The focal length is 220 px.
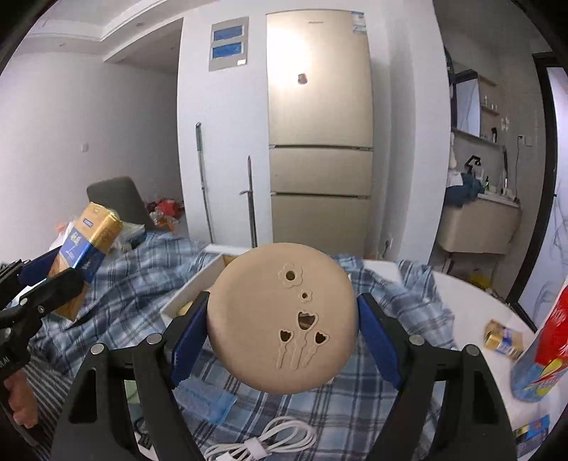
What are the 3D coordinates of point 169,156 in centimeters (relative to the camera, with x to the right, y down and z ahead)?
(-185.5, -131.5, 304.1)

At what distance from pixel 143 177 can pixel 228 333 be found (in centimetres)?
334.8

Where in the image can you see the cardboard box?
(191, 295)

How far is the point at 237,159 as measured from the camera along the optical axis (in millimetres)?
1598

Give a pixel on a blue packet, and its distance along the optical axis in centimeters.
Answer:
[206,397], 16.7 centimeters

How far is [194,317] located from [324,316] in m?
0.062

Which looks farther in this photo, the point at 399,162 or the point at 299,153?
the point at 399,162

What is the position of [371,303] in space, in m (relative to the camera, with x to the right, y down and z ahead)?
(0.044, 0.033, 0.099)

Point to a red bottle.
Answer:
(547, 344)

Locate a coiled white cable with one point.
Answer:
(266,443)

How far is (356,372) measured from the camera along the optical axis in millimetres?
217

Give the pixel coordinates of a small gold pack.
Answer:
(504,337)

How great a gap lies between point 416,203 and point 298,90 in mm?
887

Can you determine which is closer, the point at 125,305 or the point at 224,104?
the point at 125,305

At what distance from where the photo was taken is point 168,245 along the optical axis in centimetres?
48.0

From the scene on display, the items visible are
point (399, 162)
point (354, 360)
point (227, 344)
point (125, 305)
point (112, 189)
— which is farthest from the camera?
point (399, 162)

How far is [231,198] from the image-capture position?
1.739 m

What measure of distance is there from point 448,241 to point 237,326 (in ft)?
4.953

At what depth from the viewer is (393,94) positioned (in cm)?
115.2

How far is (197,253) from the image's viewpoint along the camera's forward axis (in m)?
0.489

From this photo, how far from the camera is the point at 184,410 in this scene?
0.540 feet

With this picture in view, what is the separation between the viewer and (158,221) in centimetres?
246.7
